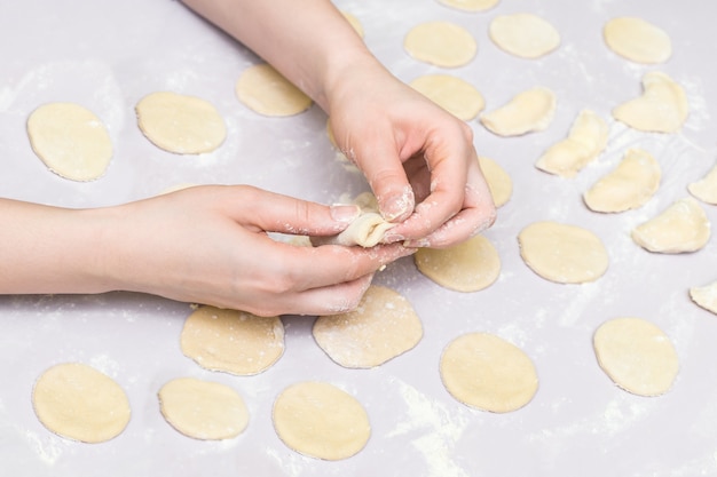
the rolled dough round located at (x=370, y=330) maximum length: 7cm
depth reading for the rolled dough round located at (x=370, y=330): 98cm
